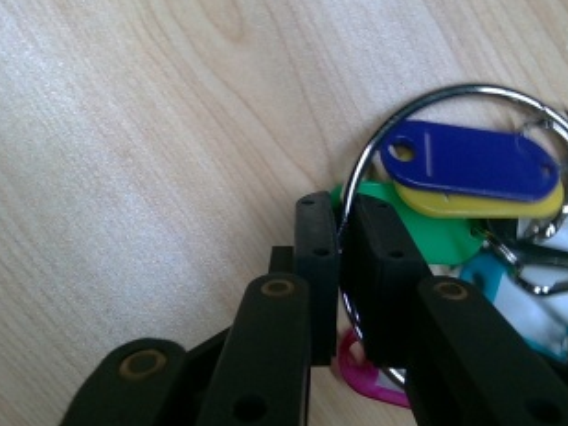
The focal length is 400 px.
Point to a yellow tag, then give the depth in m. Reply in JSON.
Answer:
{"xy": [480, 204], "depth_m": 0.101}

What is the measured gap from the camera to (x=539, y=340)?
4.36 inches

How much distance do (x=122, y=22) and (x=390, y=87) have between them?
70mm

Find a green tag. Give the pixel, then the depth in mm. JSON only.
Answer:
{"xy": [440, 235], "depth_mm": 111}

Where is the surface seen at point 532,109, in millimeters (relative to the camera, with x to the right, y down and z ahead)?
(70, -29, 107)

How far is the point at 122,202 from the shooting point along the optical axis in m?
0.106

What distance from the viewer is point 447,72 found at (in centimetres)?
10.8

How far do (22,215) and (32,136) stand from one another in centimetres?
2.0

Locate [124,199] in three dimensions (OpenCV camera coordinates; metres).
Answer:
(-0.041, -0.004, 0.106)

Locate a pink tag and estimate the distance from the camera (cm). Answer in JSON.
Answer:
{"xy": [361, 379], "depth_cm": 8.8}

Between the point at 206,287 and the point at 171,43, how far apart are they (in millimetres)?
64

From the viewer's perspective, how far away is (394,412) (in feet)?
0.397

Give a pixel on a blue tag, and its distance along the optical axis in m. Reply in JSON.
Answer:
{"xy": [471, 160], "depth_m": 0.102}

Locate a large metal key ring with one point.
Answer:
(379, 138)

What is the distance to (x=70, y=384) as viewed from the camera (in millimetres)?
112

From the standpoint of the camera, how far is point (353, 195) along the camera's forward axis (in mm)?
92

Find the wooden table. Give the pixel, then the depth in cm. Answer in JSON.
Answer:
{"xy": [103, 158], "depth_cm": 10.4}

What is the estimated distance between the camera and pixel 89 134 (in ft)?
0.338

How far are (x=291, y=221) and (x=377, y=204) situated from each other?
29mm

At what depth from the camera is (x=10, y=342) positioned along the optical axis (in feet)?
0.357
